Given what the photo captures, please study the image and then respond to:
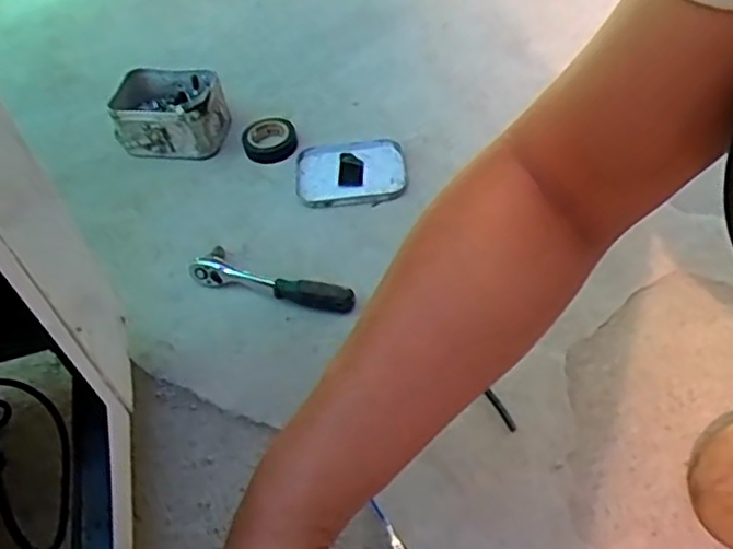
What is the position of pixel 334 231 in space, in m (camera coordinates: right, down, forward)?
(-0.030, -0.041, 0.668)

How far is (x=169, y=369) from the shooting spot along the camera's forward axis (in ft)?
1.921

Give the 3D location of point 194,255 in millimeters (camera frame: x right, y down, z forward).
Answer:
(-160, -18, 656)

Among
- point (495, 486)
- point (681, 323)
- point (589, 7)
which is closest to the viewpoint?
point (495, 486)

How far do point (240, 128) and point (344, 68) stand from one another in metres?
0.151

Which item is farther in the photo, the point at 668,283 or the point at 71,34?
the point at 71,34

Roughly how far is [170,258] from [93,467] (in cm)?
24.2

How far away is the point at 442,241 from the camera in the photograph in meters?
0.323

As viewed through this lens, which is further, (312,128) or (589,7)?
(589,7)

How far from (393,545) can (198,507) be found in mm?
144

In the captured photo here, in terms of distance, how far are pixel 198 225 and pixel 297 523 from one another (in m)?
0.436

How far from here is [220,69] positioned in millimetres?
812

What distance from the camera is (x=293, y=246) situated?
658mm

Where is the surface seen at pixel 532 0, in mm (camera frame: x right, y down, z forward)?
(204, -338, 872)

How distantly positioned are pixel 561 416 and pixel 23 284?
1.239 ft

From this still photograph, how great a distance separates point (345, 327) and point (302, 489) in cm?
31.8

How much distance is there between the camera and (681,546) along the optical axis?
0.468 meters

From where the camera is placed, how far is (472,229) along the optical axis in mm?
318

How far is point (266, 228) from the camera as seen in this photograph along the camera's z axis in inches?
26.29

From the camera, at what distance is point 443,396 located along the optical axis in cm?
32.3

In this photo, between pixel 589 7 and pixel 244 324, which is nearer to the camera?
pixel 244 324

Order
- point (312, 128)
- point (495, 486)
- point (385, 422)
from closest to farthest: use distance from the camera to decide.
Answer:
point (385, 422)
point (495, 486)
point (312, 128)

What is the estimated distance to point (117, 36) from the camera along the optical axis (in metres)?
0.857
